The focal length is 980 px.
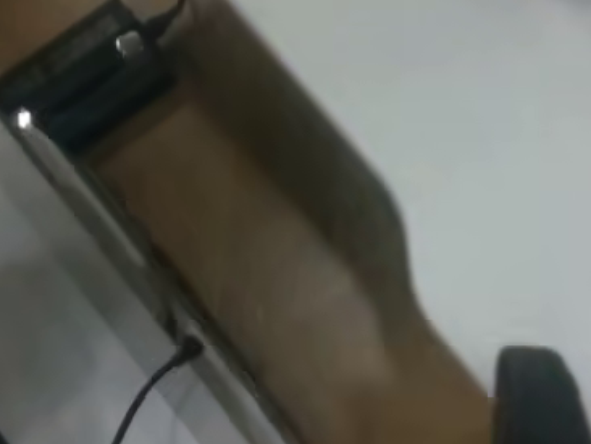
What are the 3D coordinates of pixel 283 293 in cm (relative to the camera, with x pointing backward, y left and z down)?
(-123.6, 1.5, 8.9)

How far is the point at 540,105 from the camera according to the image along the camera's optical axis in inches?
16.64

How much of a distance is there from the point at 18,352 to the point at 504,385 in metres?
0.662

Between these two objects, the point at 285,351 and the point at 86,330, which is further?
the point at 285,351

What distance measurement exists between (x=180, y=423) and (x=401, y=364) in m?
0.539

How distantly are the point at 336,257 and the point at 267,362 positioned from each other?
0.155m

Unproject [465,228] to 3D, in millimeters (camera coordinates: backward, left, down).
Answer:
(-420, -73, 3)

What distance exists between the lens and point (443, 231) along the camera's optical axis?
1.380 feet

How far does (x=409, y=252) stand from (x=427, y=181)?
32 mm

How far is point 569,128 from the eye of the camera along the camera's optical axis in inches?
16.57

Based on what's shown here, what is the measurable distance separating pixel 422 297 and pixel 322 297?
2.670 feet

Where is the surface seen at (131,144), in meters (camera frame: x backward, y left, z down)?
(-1.281, 0.213, -0.101)

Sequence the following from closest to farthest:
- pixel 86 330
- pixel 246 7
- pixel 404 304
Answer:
1. pixel 246 7
2. pixel 86 330
3. pixel 404 304

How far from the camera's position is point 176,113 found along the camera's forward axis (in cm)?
127.9

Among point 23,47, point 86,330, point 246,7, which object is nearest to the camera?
point 246,7

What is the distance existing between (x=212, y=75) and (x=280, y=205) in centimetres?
19.6

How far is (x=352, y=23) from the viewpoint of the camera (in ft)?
1.416

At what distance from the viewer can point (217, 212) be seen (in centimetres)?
125.8

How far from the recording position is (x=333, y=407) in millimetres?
1213

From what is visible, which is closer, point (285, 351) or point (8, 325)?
point (8, 325)

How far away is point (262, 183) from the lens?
4.118 ft

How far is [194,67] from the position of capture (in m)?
1.283
